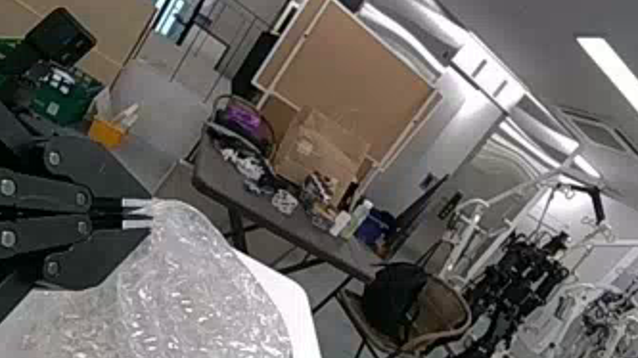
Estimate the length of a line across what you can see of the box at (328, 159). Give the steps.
Real size: about 36.7 cm
Edges: (286, 136), (355, 174)
Size in the image = sqrt((355 - 286)^2 + (174 - 136)^2) = 79 px
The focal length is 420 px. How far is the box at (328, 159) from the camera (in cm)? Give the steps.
Depth = focal length * real size / size in the image = 420 * 36.7 / 79 = 195.1 cm
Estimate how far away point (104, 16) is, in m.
2.84
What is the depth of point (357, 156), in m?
1.99
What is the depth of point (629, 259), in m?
5.79
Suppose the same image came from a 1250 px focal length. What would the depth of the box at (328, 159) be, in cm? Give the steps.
Depth = focal length * real size / size in the image = 1250 * 36.7 / 79 = 580.7 cm
